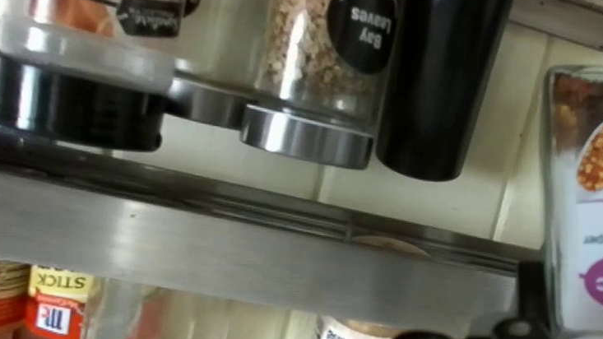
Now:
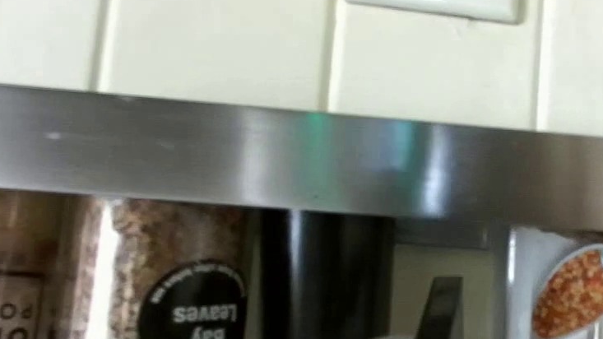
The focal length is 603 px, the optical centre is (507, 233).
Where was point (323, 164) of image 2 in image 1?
out of view
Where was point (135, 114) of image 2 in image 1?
out of view
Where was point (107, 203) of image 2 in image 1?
out of view
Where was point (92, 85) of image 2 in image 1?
out of view
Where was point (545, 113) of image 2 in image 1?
out of view
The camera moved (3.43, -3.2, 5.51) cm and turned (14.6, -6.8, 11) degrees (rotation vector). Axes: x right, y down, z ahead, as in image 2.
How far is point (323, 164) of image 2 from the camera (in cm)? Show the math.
In image 1: out of view, so can't triangulate
Depth ≈ 14.5 cm
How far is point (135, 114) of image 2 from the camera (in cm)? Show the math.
In image 1: out of view, so can't triangulate
Depth ≈ 14.1 cm
